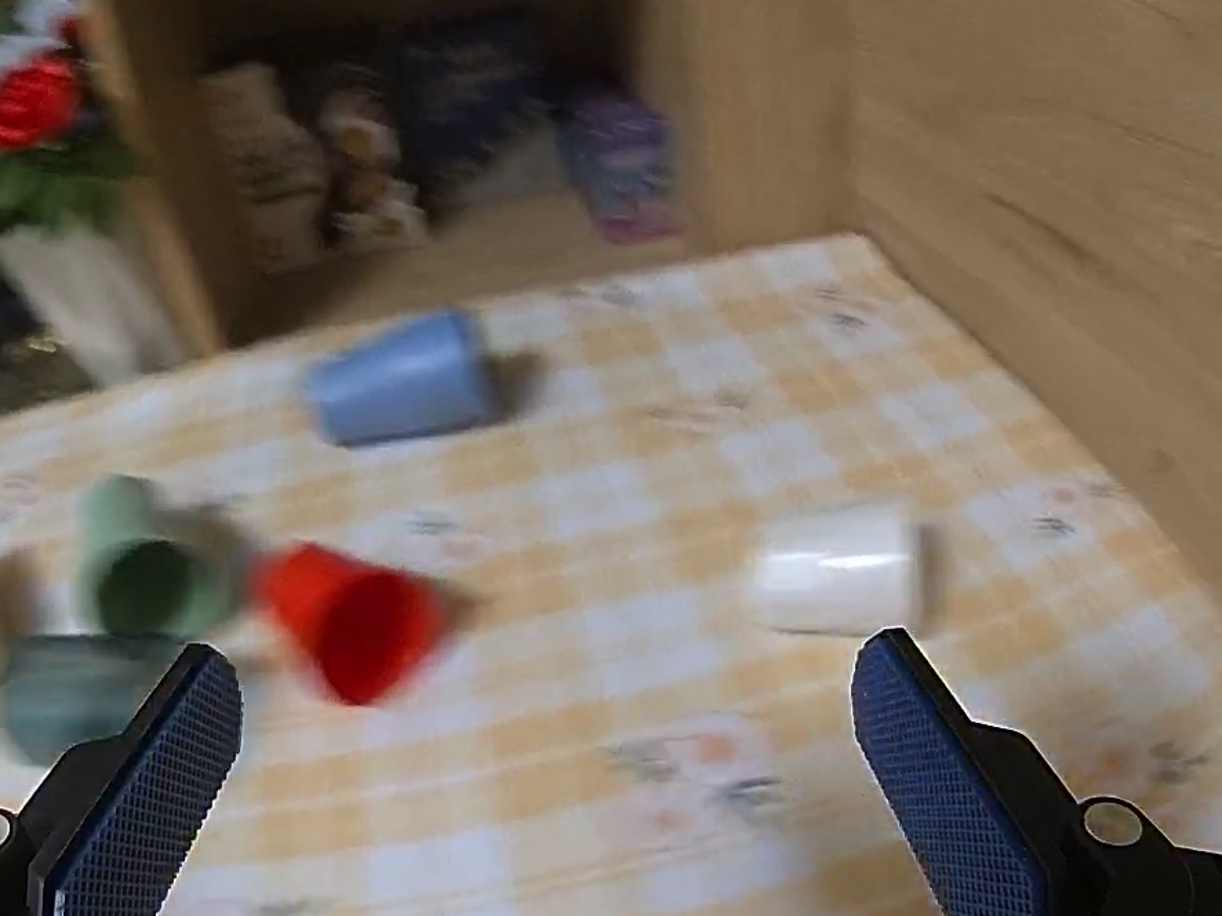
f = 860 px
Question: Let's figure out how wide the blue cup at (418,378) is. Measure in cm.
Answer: It's about 6.6 centimeters across.

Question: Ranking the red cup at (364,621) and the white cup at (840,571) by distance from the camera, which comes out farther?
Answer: The red cup, I'd say.

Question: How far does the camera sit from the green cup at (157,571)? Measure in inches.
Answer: It's 16.7 inches away.

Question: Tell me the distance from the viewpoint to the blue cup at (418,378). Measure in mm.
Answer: Maybe 498 millimeters.

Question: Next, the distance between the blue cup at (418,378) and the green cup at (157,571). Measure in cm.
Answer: The distance is about 18.7 centimeters.

